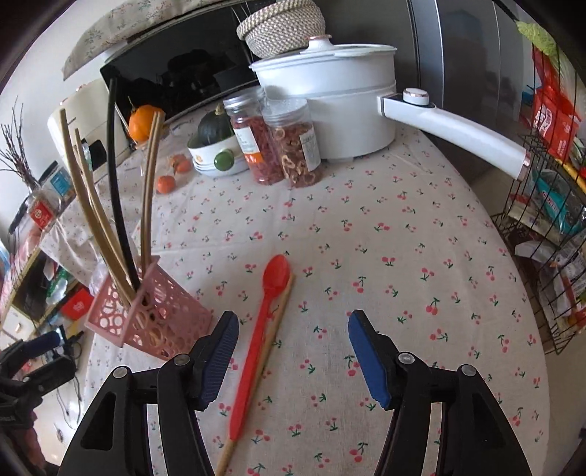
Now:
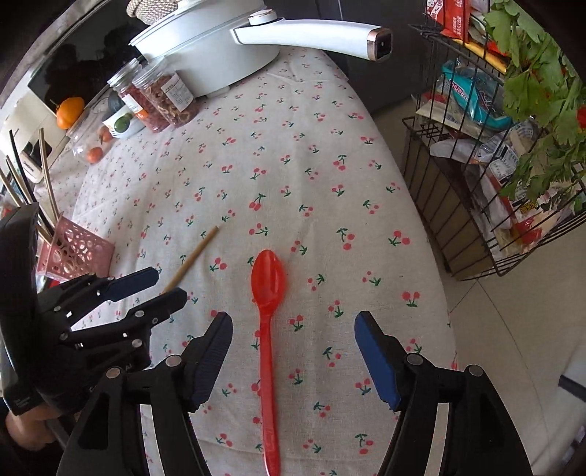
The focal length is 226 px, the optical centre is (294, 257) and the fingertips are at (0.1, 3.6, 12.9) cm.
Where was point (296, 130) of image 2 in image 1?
[448, 231]
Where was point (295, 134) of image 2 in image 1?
[449, 236]
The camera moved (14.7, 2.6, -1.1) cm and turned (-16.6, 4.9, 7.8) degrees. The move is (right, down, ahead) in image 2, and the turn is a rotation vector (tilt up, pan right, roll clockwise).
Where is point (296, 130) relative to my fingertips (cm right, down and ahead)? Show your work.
Match in image 1: (448, 231)
Lens distortion: too large to triangulate
Depth by eye ≈ 21.9 cm
Right of the camera ≈ 0.2 cm
Down from the camera ≈ -14.0 cm
Offset = (right, down, depth) - fingertips = (0.2, -14.0, 21.9) - (0.1, 3.6, 12.9) = (0.1, -17.6, 9.0) cm
Would the fingertips close on that exact spot? no
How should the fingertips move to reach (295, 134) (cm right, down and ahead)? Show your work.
Match in image 1: (449, 236)
Lens distortion: too large to triangulate
Depth by eye ≈ 21.7 cm
Right of the camera ≈ 0.1 cm
Down from the camera ≈ -13.3 cm
Offset = (right, down, depth) - fingertips = (0.1, -13.3, 21.7) - (0.1, 3.6, 12.9) = (0.0, -16.9, 8.8) cm
Would the fingertips close on that exact spot? no
